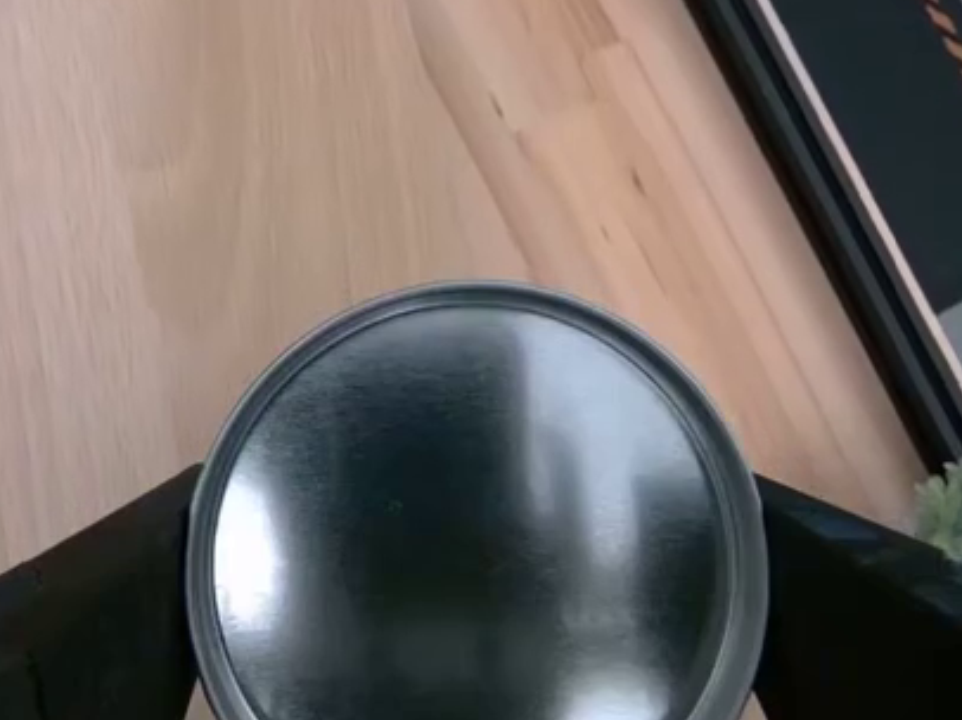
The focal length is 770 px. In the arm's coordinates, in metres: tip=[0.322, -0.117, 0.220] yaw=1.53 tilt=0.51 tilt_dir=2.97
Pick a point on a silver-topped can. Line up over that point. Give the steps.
Silver-topped can: pixel (475, 534)
Going straight down, the gripper lands at: (471, 490)
Error right in the picture ~ -0.002 m
Error up in the picture ~ -0.004 m
Picture right, in the arm's axes = (cos(yaw), sin(yaw)) = (cos(1.53), sin(1.53)) = (0.041, 0.999)
Picture up, in the arm's axes = (-sin(yaw), cos(yaw)) = (-0.999, 0.041)
Move = error right * picture right + error up * picture up = -0.002 * (0.041, 0.999) + (-0.004) * (-0.999, 0.041) = (0.004, -0.002) m
Target = tip + move = (0.322, -0.117) + (0.004, -0.002) = (0.326, -0.119) m
Length of the move = sqrt(0.004**2 + (-0.002)**2) = 0.004 m
Lined up already (within 0.02 m)? 0.004 < 0.02, so yes
